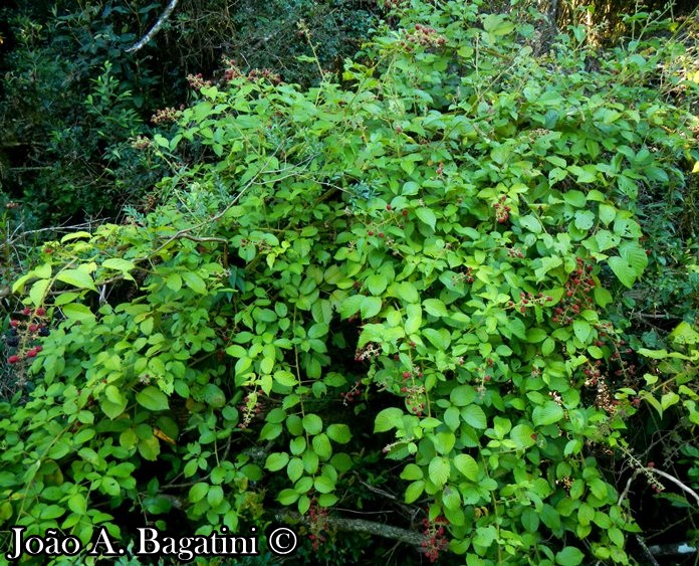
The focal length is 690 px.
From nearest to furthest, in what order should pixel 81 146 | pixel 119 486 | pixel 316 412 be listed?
pixel 119 486 → pixel 316 412 → pixel 81 146

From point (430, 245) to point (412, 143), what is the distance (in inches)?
18.3

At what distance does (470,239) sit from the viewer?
2.42m

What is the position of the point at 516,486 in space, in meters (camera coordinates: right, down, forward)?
(0.52, 0.63, 2.12)

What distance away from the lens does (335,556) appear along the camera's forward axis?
282 centimetres

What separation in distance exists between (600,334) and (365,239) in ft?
3.14

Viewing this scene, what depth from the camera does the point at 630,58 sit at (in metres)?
2.59

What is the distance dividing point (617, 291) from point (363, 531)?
1.40 meters

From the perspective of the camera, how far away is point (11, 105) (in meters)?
4.69

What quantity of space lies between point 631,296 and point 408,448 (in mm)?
1393

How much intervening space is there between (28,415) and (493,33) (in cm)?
221

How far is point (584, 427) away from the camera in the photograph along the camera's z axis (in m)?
2.20

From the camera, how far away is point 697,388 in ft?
8.21

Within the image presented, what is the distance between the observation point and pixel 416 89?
262 cm

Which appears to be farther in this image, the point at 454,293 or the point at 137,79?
the point at 137,79

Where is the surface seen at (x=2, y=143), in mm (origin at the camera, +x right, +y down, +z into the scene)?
(-2341, -942, 4637)

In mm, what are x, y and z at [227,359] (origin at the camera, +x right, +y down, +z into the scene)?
(-473, 296, 2662)

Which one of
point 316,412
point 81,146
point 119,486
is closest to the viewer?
point 119,486

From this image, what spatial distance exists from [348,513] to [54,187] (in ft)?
9.79

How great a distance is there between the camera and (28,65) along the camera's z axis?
4684 millimetres

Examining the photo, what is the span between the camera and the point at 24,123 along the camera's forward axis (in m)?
4.69

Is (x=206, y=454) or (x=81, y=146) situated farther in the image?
(x=81, y=146)

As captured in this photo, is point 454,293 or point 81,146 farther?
point 81,146
